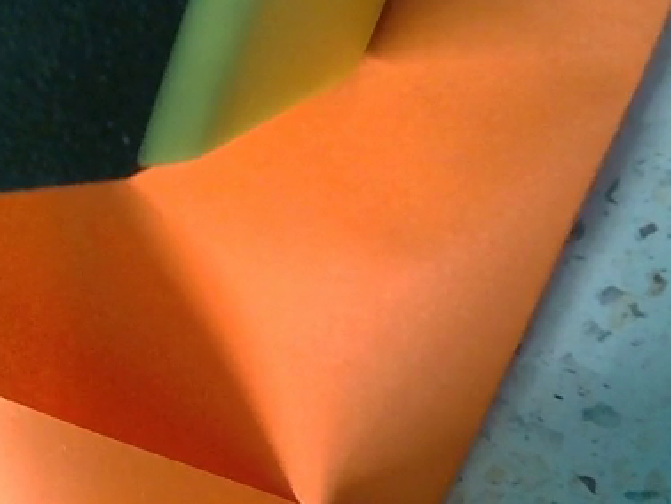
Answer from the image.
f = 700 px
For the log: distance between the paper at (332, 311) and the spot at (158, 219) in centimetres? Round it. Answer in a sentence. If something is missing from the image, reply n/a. I'd say 3 cm.
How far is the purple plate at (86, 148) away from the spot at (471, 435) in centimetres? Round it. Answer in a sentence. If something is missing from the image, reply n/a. n/a
